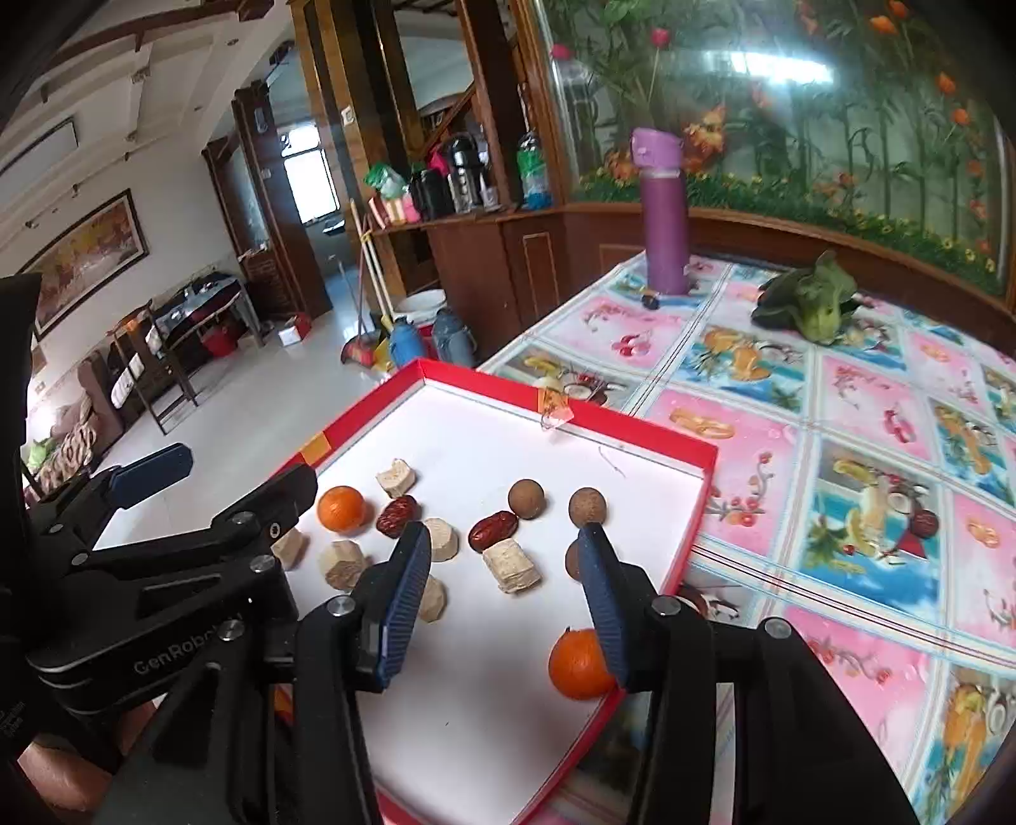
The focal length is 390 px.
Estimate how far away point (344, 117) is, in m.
1.418
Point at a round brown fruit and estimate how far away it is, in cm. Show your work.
Pixel: (527, 499)
Edge pixels: (513, 484), (541, 513)
Size in pixels = sqrt((541 - 513)^2 + (513 - 484)^2) = 40 px
Actual size ≈ 2.4 cm
Distance = focal length * actual size / size in pixels = 390 * 2.4 / 40 = 23.4 cm
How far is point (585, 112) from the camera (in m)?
1.055
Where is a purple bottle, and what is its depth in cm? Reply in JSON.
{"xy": [654, 150], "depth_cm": 35.6}
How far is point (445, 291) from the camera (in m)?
1.740
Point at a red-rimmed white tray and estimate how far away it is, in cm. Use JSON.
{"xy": [470, 734], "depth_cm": 13.9}
